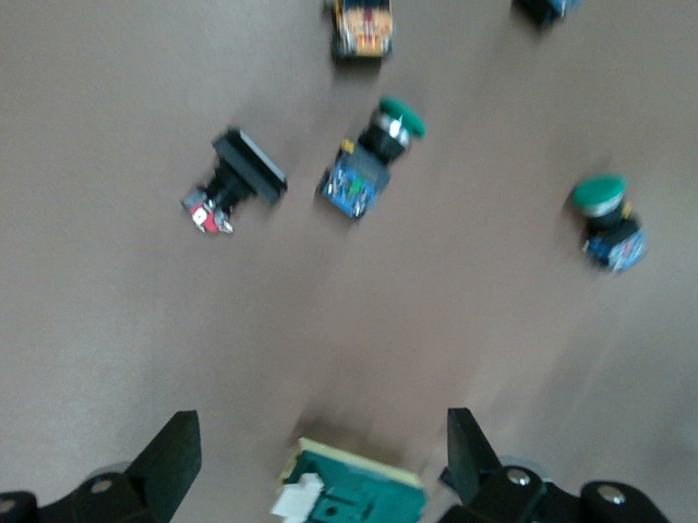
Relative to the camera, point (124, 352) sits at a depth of 11.4 in.
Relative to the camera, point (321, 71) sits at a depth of 11.0 in.
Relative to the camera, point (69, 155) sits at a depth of 10.0 in.
